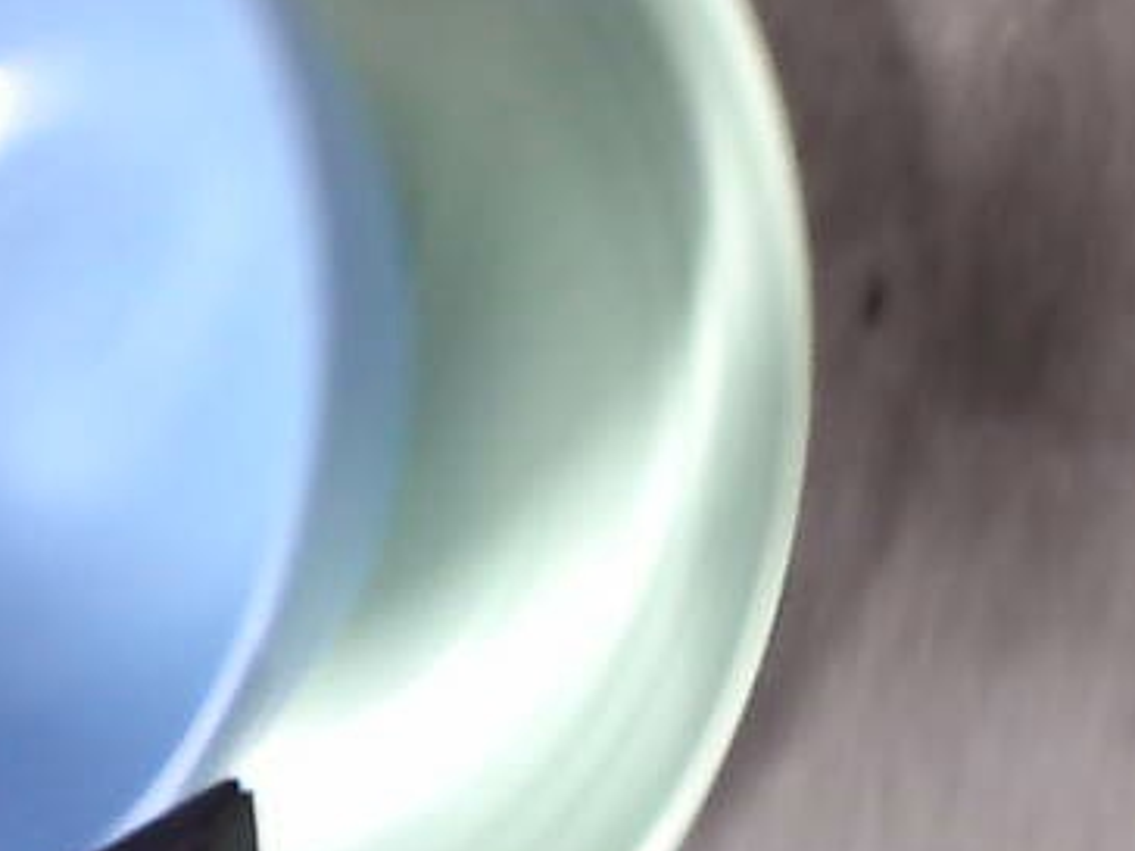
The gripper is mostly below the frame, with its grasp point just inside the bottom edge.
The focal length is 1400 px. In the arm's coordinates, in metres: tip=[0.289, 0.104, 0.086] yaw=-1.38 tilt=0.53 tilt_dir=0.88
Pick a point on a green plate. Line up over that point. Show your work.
Green plate: pixel (484, 777)
Spot straight below the gripper: (877, 730)
Gap right in the picture: about -0.052 m
Gap up in the picture: about -0.008 m
Picture right, in the arm's axes = (cos(yaw), sin(yaw)) = (cos(-1.38), sin(-1.38)) = (0.190, -0.982)
Picture up, in the arm's axes = (-sin(yaw), cos(yaw)) = (0.982, 0.190)
Move = gap right * picture right + gap up * picture up = -0.052 * (0.190, -0.982) + (-0.008) * (0.982, 0.190) = (-0.018, 0.050) m
Goal = tip + move = (0.289, 0.104) + (-0.018, 0.050) = (0.271, 0.154) m
Distance to move = sqrt((-0.018)^2 + 0.050^2) = 0.053 m
Lined up before moving (within 0.02 m)? 0.053 >= 0.02, so no
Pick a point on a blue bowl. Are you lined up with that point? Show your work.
Blue bowl: pixel (48, 294)
Spot straight below the gripper: (877, 730)
Gap right in the picture: about -0.116 m
Gap up in the picture: about 0.058 m
Picture right, in the arm's axes = (cos(yaw), sin(yaw)) = (cos(-1.38), sin(-1.38)) = (0.190, -0.982)
Picture up, in the arm's axes = (-sin(yaw), cos(yaw)) = (0.982, 0.190)
Move = gap right * picture right + gap up * picture up = -0.116 * (0.190, -0.982) + 0.058 * (0.982, 0.190) = (0.035, 0.125) m
Goal = tip + move = (0.289, 0.104) + (0.035, 0.125) = (0.324, 0.229) m
Distance to move = sqrt(0.035^2 + 0.125^2) = 0.130 m
Lined up (within 0.02 m)? 0.130 >= 0.02, so no
